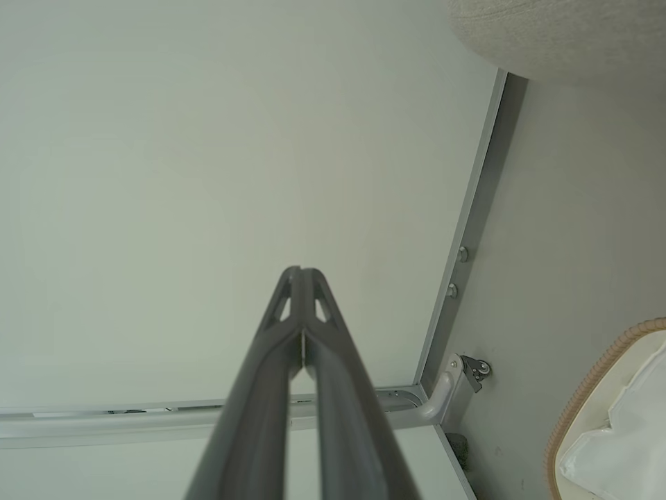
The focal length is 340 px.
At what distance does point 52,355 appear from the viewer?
27.83 inches

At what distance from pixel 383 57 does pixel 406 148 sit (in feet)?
0.531

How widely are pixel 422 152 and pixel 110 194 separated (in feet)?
1.914

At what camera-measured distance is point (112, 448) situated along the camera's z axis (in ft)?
2.357

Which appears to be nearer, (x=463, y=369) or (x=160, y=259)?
(x=160, y=259)

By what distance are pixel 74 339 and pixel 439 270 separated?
843 mm

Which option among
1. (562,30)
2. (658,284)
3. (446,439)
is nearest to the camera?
(562,30)

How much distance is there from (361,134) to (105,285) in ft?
1.942

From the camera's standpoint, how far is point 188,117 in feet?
1.802

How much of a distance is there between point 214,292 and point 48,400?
1.803ft

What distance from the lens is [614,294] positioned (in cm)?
51.4

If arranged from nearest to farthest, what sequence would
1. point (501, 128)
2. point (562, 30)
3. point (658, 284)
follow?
1. point (562, 30)
2. point (658, 284)
3. point (501, 128)

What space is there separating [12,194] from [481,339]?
993mm

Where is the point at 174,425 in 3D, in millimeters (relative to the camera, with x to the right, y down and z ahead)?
(-385, 429, 784)

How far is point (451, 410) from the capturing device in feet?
3.069

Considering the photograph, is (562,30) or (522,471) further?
(522,471)

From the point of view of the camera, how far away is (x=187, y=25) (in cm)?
49.0

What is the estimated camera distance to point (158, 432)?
766 mm

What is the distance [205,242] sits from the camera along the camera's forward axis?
656mm

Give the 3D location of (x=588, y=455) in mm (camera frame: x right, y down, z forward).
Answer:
(296, 239, 417)

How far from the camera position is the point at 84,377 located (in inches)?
29.74

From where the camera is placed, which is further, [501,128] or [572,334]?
[501,128]

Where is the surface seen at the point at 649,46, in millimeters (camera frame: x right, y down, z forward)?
(161, -104, 181)
